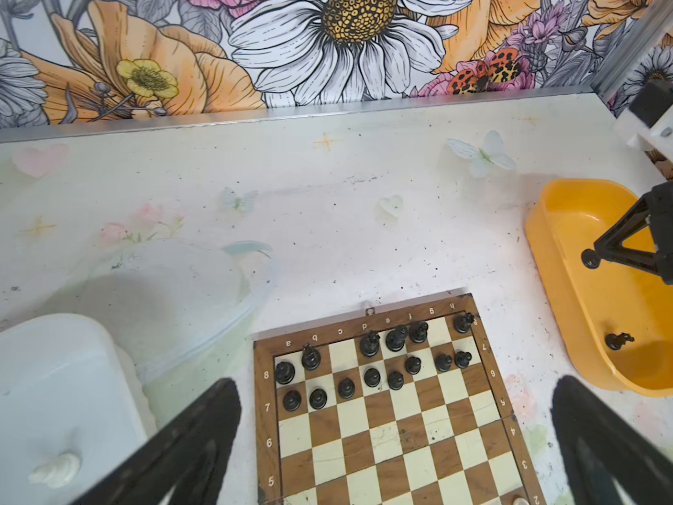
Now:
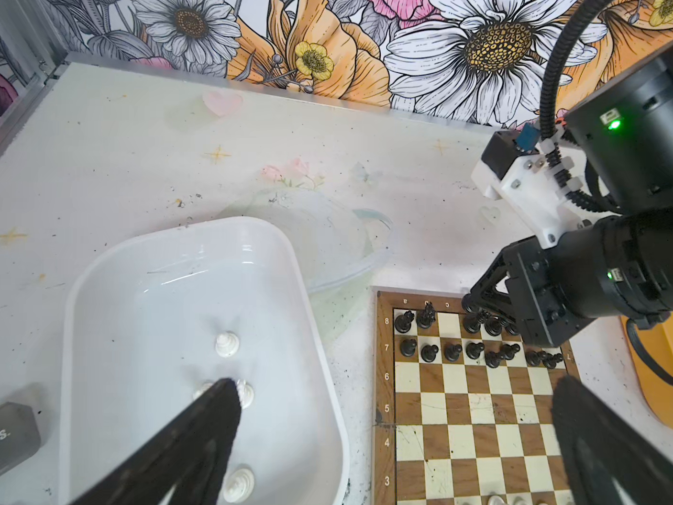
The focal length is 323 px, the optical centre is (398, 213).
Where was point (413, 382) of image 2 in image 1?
[302, 439]
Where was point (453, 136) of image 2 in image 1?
[343, 123]
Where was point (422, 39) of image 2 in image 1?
[267, 24]
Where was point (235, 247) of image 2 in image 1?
[51, 349]
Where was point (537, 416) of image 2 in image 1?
[451, 428]
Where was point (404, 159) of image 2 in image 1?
[283, 167]
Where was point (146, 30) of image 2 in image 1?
out of view
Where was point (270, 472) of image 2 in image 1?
out of view
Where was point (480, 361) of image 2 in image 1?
[382, 386]
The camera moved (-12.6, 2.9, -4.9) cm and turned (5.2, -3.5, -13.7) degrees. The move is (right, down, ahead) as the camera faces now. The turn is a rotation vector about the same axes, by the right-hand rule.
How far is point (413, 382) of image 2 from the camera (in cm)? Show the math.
Same point in image 1: (302, 439)
Lens distortion: small, but non-square pixels can throw off triangulation
Estimated depth ≈ 32.0 cm
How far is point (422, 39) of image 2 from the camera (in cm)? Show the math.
Same point in image 1: (267, 24)
Lens distortion: small, but non-square pixels can throw off triangulation
Estimated depth ≈ 49.5 cm
